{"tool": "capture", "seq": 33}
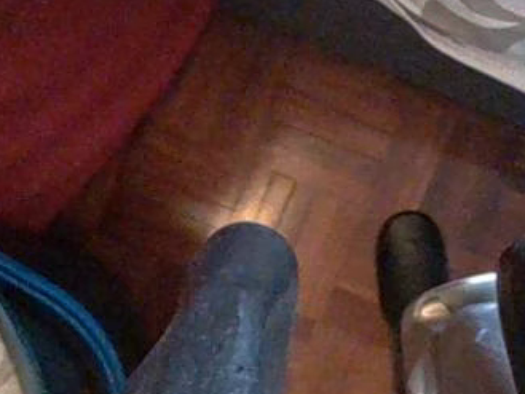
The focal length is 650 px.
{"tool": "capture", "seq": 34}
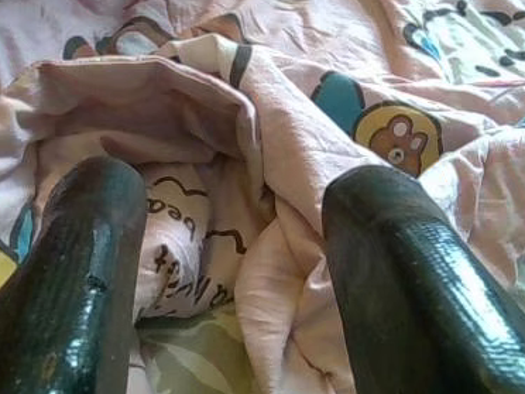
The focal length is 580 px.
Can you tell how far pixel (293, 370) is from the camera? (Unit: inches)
12 inches.
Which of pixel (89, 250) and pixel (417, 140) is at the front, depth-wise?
Pixel (89, 250).
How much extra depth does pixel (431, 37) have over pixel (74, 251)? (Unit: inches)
21 inches.
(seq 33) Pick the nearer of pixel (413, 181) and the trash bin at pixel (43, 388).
The trash bin at pixel (43, 388).
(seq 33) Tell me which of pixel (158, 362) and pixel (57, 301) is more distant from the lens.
Pixel (57, 301).
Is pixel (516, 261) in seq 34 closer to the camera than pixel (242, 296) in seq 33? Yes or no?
No.
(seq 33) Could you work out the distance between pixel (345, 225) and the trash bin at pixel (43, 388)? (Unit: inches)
13 inches.
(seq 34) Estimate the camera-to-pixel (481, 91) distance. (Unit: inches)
19 inches.
